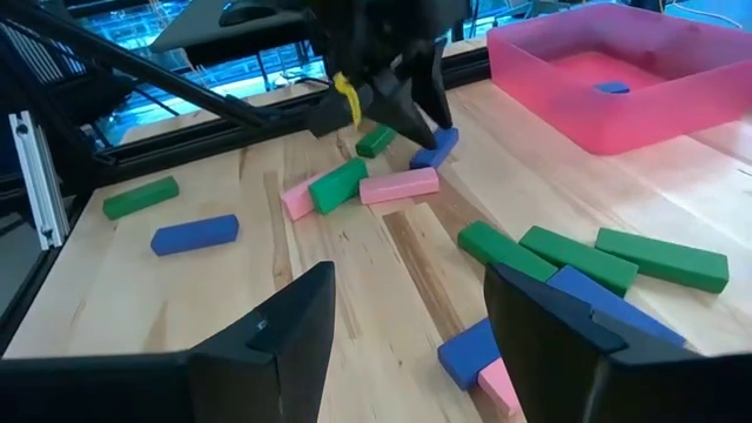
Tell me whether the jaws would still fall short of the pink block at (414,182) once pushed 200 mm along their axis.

Yes.

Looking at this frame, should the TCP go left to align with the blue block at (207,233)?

Yes.

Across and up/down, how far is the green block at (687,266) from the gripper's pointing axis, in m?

0.183 m to the right and 0.062 m down.

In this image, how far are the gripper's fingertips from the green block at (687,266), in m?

0.228 m.

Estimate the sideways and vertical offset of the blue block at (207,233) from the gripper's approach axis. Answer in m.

0.173 m to the left and 0.085 m down.

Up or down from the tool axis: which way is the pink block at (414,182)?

Down.

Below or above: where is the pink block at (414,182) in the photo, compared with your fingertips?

Above.

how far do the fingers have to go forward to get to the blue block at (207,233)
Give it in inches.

8.8 in.

